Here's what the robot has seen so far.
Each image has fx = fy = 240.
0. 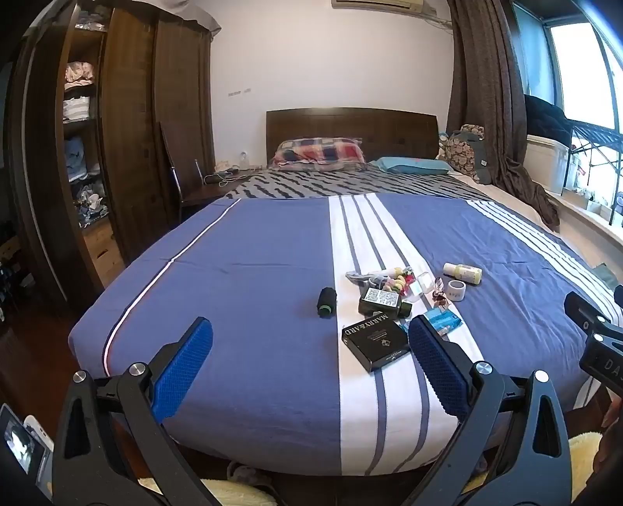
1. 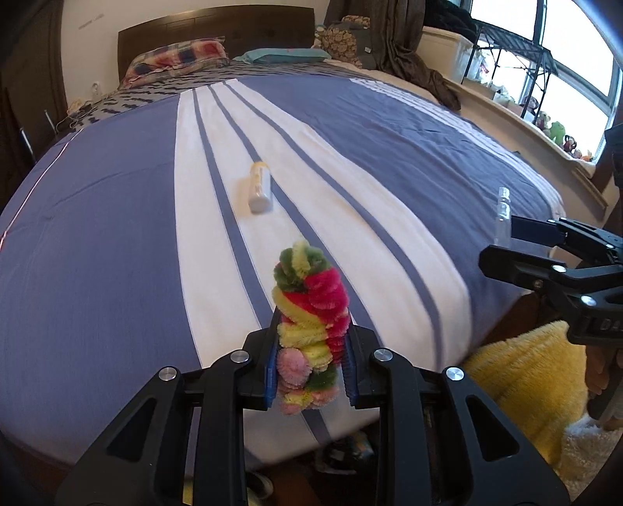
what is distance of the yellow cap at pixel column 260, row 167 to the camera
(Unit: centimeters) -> 21.7 centimetres from the camera.
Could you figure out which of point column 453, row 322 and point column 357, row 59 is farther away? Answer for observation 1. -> Point column 357, row 59 is the more distant one.
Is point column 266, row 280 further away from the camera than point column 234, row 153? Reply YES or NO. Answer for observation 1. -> NO.
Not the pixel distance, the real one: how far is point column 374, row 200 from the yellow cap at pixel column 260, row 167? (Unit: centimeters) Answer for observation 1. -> Estimated: 11.3 centimetres.
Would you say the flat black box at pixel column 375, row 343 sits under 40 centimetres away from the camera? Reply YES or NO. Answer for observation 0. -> YES.
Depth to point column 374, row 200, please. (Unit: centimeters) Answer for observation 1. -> Somewhere near 21.5 centimetres.
